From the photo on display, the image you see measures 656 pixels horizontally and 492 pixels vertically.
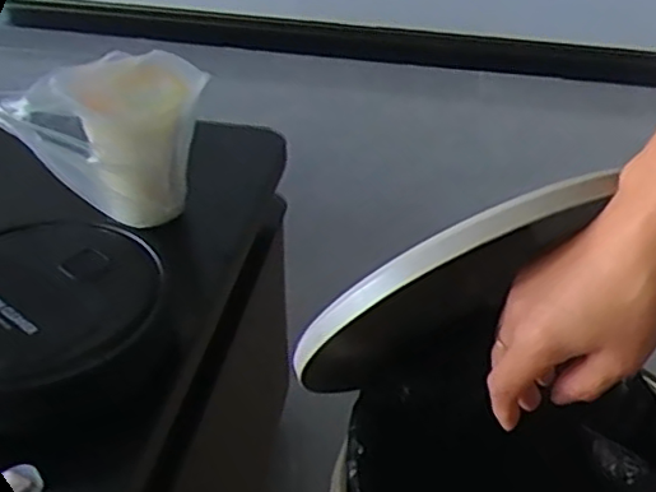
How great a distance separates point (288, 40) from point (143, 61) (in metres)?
1.631

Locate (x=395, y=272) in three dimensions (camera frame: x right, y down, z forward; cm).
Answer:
(3.2, 1.3, 35.3)

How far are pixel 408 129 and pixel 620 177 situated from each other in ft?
4.372

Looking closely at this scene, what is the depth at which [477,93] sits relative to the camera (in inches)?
73.04

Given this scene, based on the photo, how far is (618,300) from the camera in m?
0.319

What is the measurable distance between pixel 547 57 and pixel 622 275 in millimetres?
1780

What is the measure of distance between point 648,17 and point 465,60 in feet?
1.703

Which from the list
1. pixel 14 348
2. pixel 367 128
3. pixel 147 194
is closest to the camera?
pixel 14 348

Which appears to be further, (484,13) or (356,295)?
(484,13)

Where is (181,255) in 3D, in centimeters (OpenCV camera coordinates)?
(-12.5, 0.8, 63.8)

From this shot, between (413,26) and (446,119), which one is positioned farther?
(413,26)

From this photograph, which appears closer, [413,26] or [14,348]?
[14,348]

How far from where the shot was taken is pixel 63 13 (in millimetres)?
1924

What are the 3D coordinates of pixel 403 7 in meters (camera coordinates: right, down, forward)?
(0.196, -0.623, 1.916)

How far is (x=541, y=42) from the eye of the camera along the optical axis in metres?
1.991

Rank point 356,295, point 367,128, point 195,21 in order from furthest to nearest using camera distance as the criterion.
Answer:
point 195,21
point 367,128
point 356,295

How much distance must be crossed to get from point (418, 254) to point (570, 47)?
182.3 centimetres

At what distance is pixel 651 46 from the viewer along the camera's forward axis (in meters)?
1.981

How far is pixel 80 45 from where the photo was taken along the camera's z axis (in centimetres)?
201.7

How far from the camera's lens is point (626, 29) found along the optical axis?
198.2cm

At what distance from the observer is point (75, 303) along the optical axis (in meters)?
0.485

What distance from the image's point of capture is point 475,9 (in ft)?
6.313

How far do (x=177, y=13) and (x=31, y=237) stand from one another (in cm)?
175.4
